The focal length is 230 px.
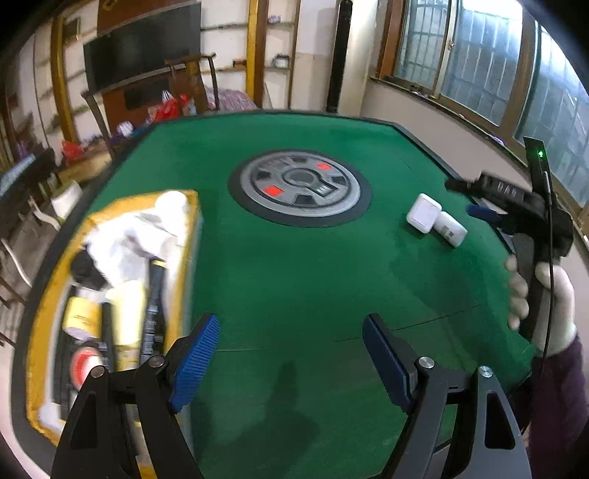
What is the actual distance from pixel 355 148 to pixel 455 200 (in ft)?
0.845

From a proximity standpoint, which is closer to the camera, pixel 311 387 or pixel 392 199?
pixel 311 387

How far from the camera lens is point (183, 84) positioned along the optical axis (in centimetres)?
141.4

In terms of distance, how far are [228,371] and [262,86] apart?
2.324 meters

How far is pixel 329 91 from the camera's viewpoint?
1620 mm

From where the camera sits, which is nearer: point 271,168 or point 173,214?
point 173,214

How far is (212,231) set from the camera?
0.268 meters

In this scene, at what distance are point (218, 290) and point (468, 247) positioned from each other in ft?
1.241

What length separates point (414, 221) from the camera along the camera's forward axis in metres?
0.284

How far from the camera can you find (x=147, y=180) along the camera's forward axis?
34.1cm

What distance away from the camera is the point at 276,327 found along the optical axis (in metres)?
0.198

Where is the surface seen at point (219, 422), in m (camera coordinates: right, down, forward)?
(-0.057, 0.133, 0.138)

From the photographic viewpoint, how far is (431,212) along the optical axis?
270 mm

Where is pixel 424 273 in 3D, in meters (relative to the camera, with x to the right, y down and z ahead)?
(0.169, 0.023, 0.252)

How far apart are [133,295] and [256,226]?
16.5cm

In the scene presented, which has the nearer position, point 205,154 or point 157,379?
point 157,379

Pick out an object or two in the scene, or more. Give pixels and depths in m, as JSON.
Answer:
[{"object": "white square box", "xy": [423, 213], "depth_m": 0.274}, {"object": "yellow box", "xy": [129, 313], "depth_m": 0.161}, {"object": "green table", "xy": [294, 276], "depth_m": 0.236}, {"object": "round grey control hub", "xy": [300, 186], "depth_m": 0.341}, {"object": "white bottle", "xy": [451, 228], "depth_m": 0.271}]

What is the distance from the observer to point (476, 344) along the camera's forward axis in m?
0.187
